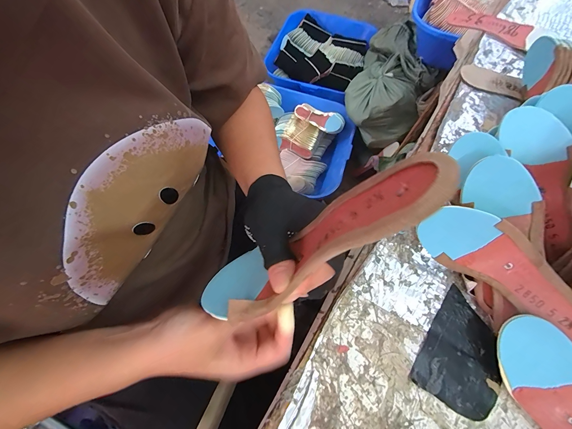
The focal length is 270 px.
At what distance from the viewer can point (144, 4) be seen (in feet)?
0.640

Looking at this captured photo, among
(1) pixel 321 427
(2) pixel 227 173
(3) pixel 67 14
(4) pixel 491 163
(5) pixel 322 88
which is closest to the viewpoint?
(3) pixel 67 14

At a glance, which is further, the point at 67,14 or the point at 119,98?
the point at 119,98

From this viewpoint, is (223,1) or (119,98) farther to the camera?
(223,1)

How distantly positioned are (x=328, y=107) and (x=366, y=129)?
0.719 ft

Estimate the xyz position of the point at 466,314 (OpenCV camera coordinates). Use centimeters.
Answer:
(20.1, 11.1, 29.5)

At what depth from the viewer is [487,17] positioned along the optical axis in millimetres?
547

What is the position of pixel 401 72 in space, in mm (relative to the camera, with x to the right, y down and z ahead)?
(452, -559, 1044)

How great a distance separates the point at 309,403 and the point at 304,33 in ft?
5.471

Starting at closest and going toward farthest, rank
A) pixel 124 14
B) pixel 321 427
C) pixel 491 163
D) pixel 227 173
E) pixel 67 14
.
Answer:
pixel 67 14, pixel 124 14, pixel 321 427, pixel 491 163, pixel 227 173

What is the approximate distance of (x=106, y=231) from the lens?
8.73 inches

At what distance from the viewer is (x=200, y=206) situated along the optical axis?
39.0 cm

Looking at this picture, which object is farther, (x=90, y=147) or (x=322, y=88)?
(x=322, y=88)

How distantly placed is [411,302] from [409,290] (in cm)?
1.3

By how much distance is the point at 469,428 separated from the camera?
24.8 centimetres

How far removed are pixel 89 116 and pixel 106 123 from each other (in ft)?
0.035

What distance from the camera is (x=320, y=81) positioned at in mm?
1360

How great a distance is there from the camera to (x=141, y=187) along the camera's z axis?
0.765 ft

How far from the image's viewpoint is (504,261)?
0.901 ft

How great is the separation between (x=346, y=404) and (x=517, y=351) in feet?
0.571

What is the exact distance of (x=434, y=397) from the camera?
0.846ft

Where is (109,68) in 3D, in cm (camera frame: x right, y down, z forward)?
(-12.4, -10.3, 18.7)

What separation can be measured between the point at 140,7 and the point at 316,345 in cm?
32.7
